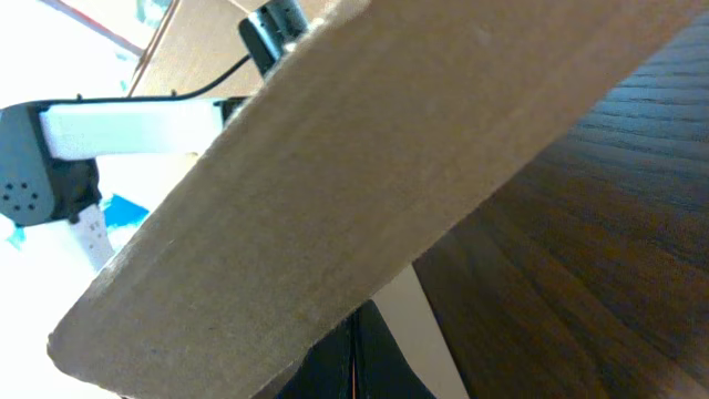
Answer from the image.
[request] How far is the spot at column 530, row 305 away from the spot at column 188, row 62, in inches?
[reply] 39.4 in.
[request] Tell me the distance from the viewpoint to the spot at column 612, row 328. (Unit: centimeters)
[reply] 11.4 cm.
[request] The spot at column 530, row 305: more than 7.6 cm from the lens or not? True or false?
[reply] True.
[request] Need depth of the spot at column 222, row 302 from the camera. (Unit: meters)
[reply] 0.077 m.
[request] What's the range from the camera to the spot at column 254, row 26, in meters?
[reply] 0.354 m.
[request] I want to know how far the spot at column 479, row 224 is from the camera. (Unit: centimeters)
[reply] 19.9 cm.
